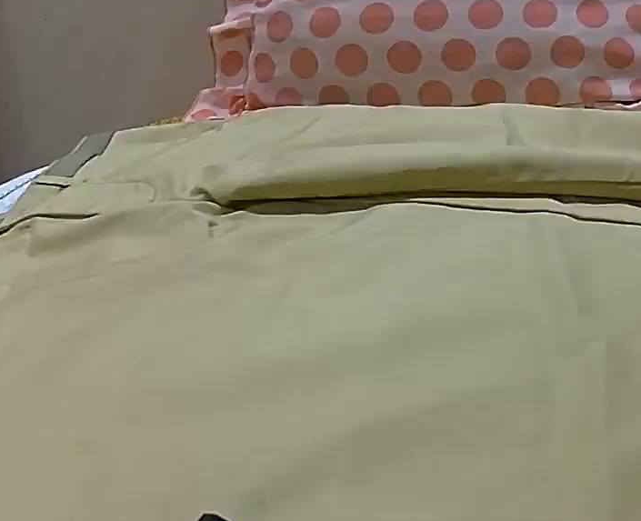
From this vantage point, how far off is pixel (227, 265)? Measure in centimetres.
23.8
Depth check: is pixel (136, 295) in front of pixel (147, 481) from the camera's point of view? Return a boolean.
false
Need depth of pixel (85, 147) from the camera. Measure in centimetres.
48.5
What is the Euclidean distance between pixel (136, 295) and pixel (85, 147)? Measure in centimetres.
31.7
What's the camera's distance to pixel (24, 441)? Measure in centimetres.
15.7
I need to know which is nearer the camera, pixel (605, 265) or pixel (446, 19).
pixel (605, 265)
